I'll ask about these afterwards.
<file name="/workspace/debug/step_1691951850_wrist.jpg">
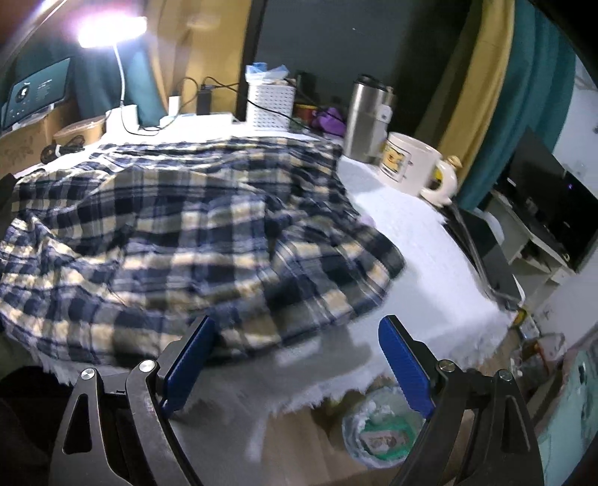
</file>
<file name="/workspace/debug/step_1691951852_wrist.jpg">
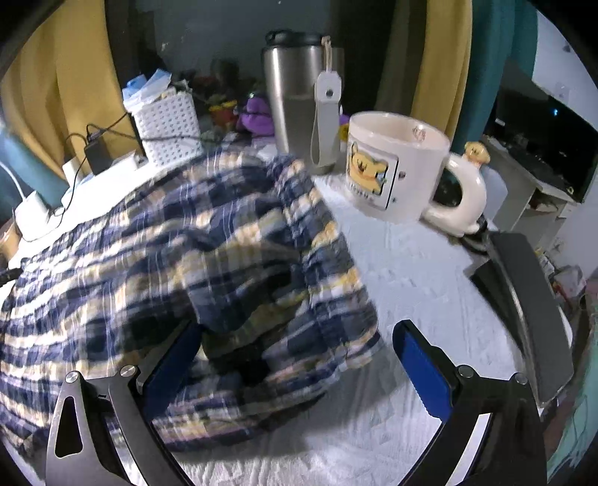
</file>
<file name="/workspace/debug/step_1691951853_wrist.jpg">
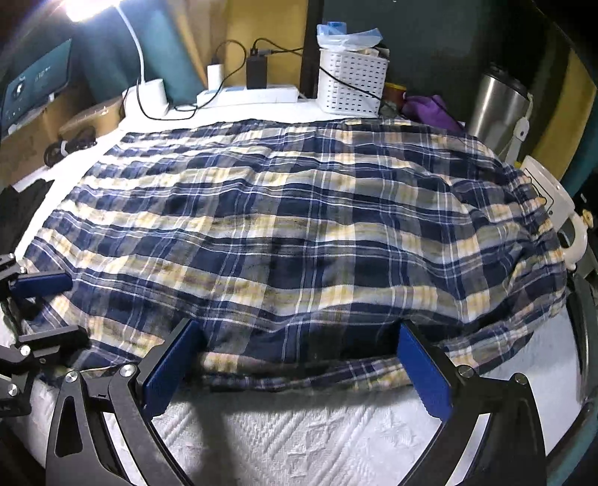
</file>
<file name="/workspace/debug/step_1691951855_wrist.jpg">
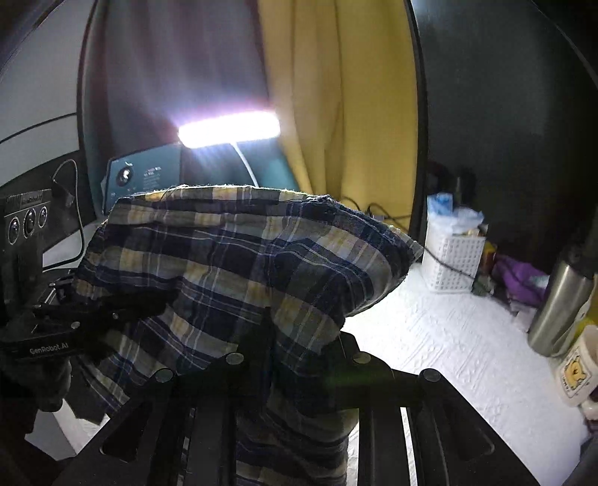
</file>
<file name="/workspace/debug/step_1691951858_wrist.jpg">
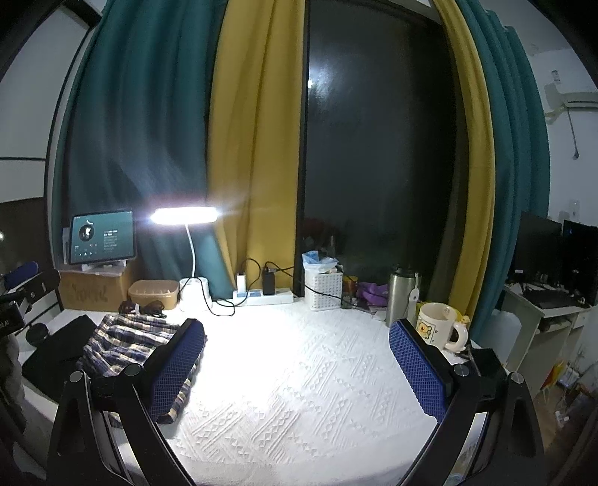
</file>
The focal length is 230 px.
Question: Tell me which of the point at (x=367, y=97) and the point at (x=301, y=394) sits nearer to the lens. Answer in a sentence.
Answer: The point at (x=301, y=394) is closer to the camera.

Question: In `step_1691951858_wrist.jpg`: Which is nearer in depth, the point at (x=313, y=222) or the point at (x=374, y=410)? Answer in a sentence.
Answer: That's the point at (x=374, y=410).

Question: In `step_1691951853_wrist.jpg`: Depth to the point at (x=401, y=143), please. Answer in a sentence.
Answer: I'd say 178 millimeters.

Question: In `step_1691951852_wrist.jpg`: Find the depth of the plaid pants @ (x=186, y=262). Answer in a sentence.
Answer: Its depth is about 107 millimeters.

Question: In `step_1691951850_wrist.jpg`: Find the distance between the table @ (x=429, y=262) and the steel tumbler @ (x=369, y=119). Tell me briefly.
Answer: About 269 millimeters.

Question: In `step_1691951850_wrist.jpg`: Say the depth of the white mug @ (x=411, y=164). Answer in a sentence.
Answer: That's 304 millimeters.

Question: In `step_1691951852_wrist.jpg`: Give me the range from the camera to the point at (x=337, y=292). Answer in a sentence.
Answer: It's about 93 millimeters away.

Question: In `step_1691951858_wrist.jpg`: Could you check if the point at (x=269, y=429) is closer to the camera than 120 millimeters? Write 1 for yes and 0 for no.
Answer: 0

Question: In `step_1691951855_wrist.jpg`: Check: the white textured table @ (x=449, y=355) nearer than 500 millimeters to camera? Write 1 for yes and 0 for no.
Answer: 1

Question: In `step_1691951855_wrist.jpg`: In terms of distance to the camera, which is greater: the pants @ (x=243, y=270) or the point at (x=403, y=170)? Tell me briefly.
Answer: The point at (x=403, y=170), I'd say.

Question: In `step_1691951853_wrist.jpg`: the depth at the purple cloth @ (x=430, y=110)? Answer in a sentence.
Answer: I'd estimate 276 millimeters.

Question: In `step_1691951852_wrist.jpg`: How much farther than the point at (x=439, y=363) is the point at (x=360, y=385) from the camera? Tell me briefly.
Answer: Something like 46 millimeters.

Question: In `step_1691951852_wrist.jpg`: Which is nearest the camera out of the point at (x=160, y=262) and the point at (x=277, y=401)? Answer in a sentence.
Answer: The nearer one is the point at (x=277, y=401).

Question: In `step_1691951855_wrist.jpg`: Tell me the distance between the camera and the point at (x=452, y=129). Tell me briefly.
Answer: About 322 millimeters from the camera.

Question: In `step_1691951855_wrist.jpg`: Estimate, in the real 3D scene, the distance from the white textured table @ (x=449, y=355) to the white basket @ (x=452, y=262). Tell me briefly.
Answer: Roughly 156 millimeters in a straight line.

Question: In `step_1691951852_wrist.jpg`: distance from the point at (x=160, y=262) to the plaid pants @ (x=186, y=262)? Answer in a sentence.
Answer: That's roughly 27 millimeters.

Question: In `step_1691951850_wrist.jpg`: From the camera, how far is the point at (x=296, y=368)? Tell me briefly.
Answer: About 130 millimeters.

